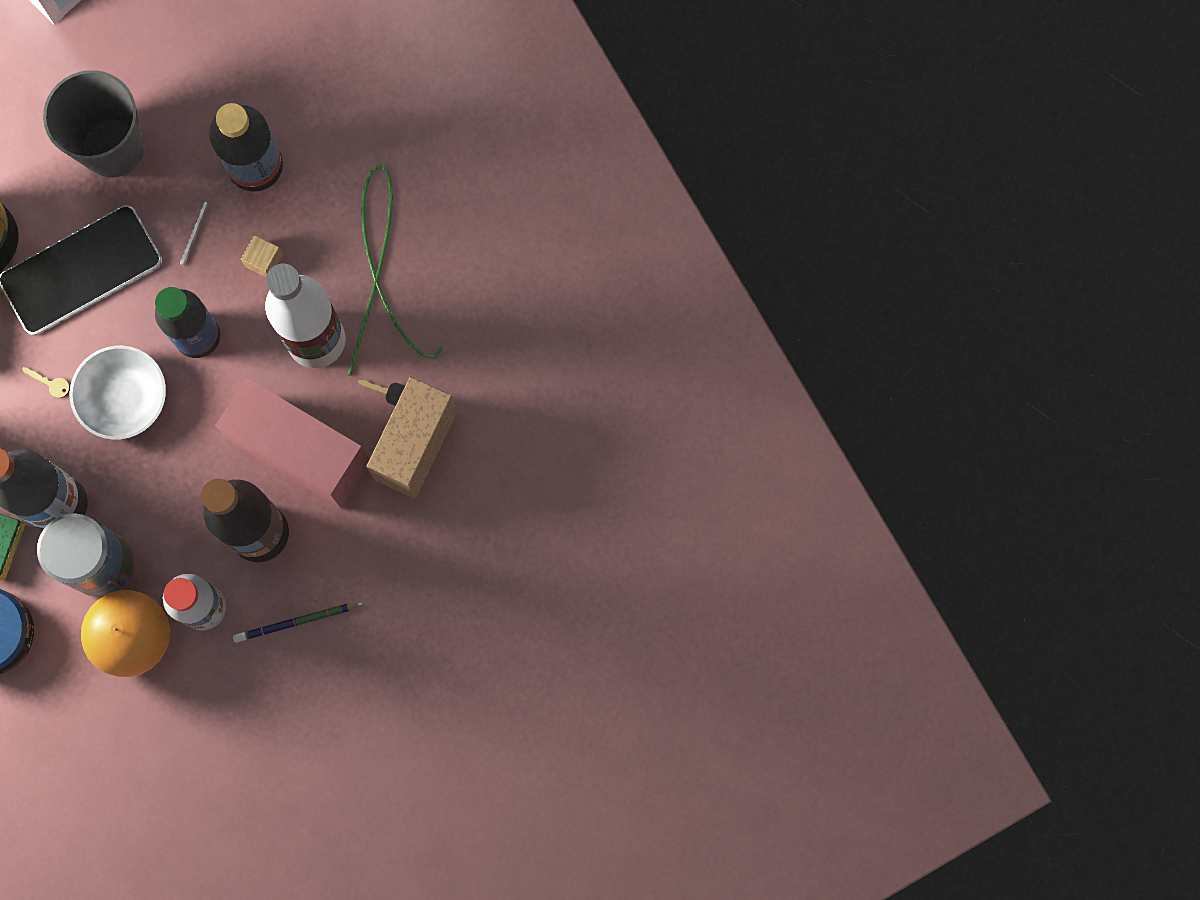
the can near (85, 555) distance from lens: 1.95 m
distance from the can near (85, 555) to the bottle near (244, 519): 0.16 m
the point at (321, 428) distance to camera: 2.02 m
depth reading for the bottle near (244, 519): 1.91 m
the point at (35, 801) vs the point at (945, 216) farther: The point at (945, 216)
camera-to-point at (250, 501) distance: 1.92 m
